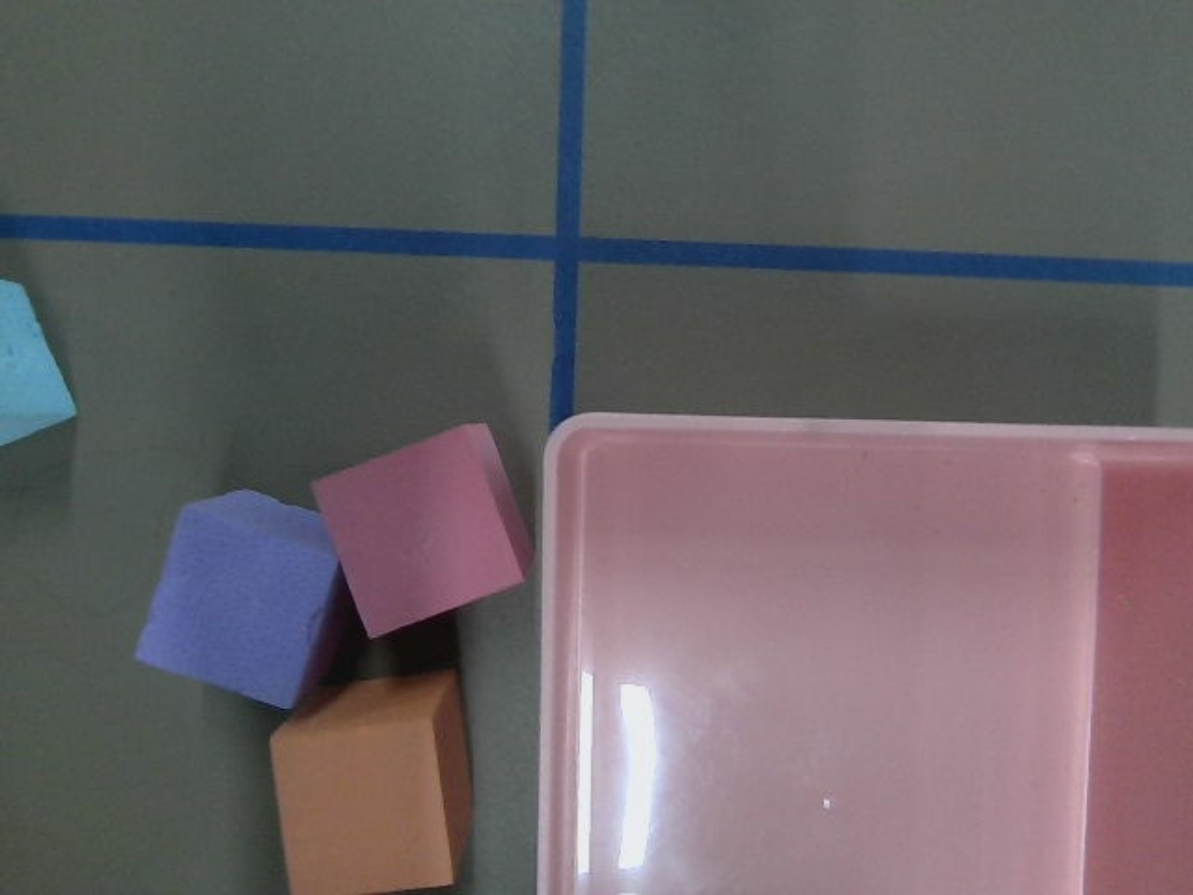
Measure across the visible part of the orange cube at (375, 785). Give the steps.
True size ≈ 7.6 cm
Endpoints: (278, 797), (468, 775)
Size in pixels = √((468 − 278)² + (797 − 775)²) = 191 px
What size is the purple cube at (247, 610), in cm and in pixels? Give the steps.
True size ≈ 7.3 cm
Endpoints: (223, 686), (283, 504)
Size in pixels = √((283 − 223)² + (686 − 504)²) = 192 px
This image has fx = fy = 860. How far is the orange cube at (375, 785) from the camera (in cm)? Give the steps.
Distance from the camera = focal length × true size ÷ size in pixels = 860 × 7.6 ÷ 191 = 34.2 cm
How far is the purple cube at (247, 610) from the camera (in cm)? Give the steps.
Distance from the camera = focal length × true size ÷ size in pixels = 860 × 7.3 ÷ 192 = 32.7 cm
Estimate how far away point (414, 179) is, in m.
0.377
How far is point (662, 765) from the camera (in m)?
0.375
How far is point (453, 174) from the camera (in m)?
0.376
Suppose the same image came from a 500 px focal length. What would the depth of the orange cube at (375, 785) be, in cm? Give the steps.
Distance from the camera = focal length × true size ÷ size in pixels = 500 × 7.6 ÷ 191 = 19.9 cm
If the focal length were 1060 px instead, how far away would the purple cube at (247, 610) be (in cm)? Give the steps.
Distance from the camera = focal length × true size ÷ size in pixels = 1060 × 7.3 ÷ 192 = 40.3 cm
